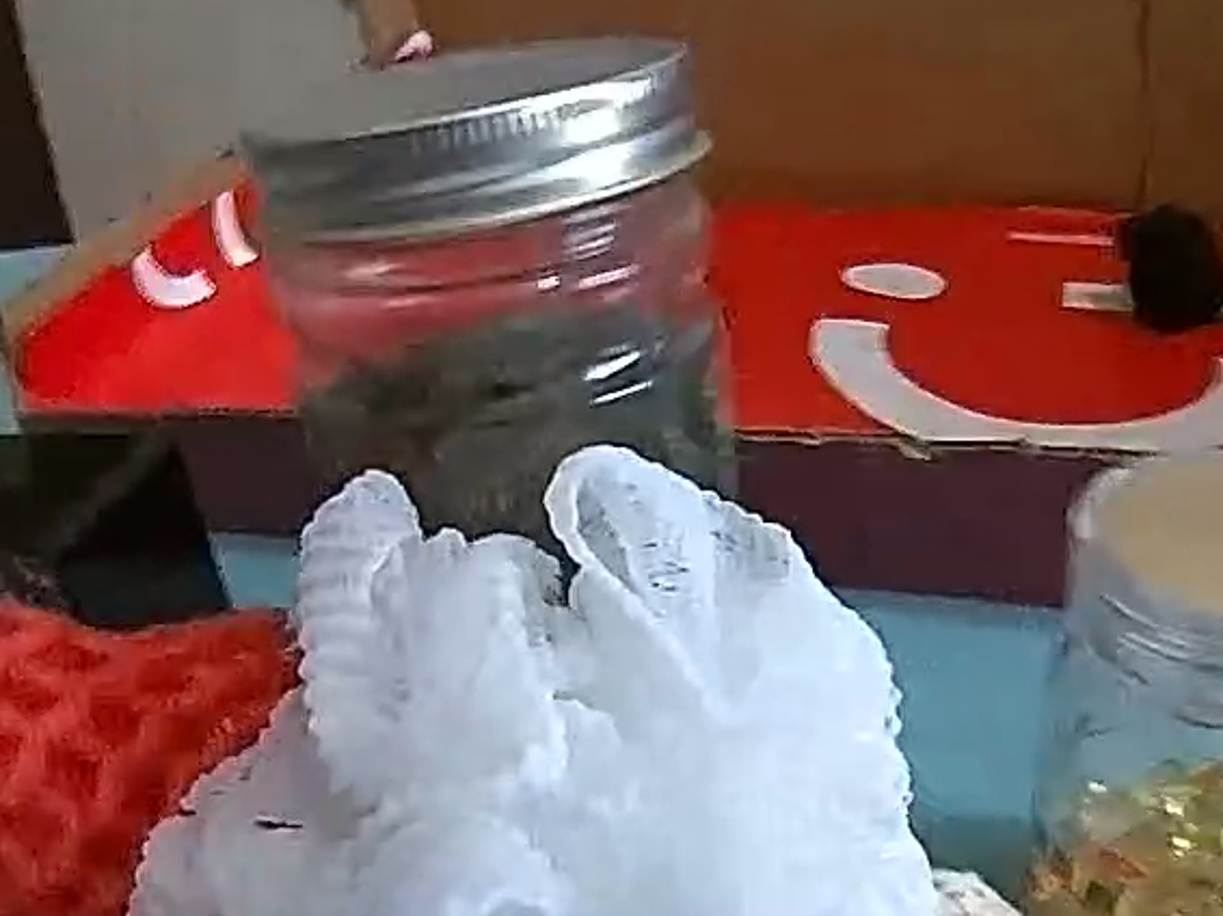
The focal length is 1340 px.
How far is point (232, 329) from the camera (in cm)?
39.1
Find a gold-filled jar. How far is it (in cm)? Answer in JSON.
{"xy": [1221, 755], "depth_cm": 13.7}
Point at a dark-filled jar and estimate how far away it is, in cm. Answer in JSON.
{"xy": [502, 292], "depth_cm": 14.6}
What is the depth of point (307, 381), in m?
0.165
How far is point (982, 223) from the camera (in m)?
0.448
